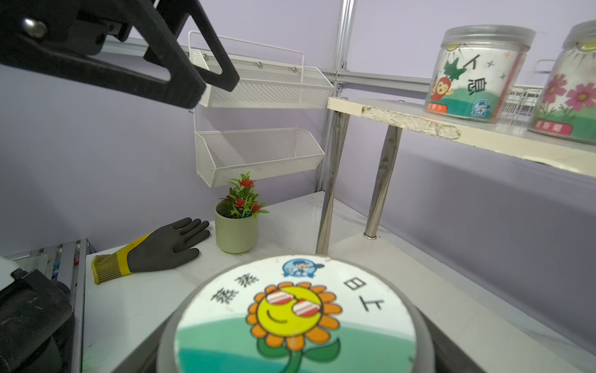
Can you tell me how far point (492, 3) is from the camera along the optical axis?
1.563ft

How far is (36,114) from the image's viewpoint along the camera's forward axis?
0.427m

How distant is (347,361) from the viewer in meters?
0.061

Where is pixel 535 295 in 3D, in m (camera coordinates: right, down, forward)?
(0.501, 0.216, 0.509)

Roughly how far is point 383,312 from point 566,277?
0.640 m

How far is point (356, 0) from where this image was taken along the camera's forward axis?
712mm

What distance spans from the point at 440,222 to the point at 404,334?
0.663 metres

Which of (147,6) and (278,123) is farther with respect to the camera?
(278,123)

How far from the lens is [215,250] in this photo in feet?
1.802

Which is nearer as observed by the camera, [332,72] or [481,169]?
[481,169]

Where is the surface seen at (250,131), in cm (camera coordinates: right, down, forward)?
(-13.4, -14.3, 65.5)

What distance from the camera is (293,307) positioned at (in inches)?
3.12

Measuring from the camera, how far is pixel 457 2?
1.712 ft

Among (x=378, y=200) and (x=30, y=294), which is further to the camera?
(x=378, y=200)

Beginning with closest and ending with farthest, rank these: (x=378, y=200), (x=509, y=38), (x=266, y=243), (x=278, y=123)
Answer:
(x=509, y=38), (x=378, y=200), (x=266, y=243), (x=278, y=123)

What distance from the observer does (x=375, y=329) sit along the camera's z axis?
70 mm

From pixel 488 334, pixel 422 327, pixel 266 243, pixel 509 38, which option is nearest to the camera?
pixel 422 327

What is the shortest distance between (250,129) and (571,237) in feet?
2.402

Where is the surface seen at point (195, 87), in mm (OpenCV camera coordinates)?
(-51, -46, 115)

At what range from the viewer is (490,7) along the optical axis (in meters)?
0.481

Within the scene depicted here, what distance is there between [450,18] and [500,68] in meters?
0.402

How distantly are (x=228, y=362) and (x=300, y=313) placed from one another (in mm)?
25

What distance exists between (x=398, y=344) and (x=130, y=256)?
0.570 metres
